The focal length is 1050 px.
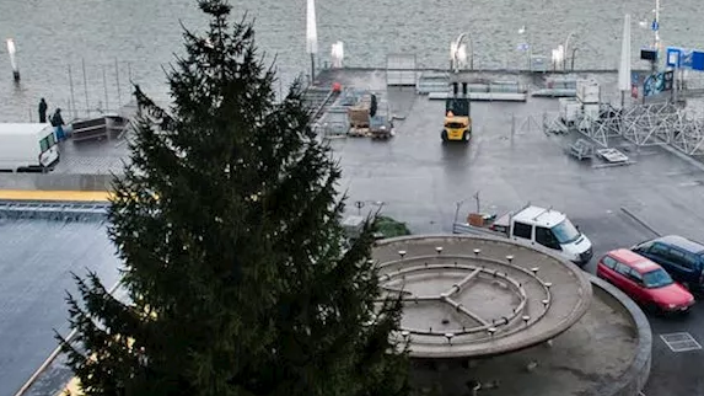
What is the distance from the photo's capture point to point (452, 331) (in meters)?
19.3

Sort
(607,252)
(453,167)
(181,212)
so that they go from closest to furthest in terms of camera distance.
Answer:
(181,212), (607,252), (453,167)

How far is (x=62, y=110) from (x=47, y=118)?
9854 millimetres

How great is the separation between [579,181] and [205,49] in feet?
72.1

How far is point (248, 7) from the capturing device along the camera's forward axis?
78982 mm

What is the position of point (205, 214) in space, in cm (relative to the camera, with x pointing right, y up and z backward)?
(-144, -16, -1079)

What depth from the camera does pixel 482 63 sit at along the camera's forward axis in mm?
58715

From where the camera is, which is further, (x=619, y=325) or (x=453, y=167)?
(x=453, y=167)

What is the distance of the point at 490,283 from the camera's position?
21.4m

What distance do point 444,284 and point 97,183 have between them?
1220 centimetres

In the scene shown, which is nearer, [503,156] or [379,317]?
[379,317]

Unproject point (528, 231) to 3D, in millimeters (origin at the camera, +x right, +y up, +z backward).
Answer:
(4301, -824, -25299)

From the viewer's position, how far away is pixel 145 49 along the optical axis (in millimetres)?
65960

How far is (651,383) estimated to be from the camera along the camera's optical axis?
19199 mm

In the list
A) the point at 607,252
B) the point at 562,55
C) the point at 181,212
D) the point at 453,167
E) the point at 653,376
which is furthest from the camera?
the point at 562,55

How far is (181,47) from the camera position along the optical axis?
6409 cm

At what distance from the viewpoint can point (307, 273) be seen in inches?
445

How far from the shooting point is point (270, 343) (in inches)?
440

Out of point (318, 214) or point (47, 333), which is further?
point (47, 333)

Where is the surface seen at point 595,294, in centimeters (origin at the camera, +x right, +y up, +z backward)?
(525, -209, -2233)

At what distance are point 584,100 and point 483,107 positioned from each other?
13.4 feet

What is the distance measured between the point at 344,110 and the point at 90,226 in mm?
14471

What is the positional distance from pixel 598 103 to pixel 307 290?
2781 centimetres
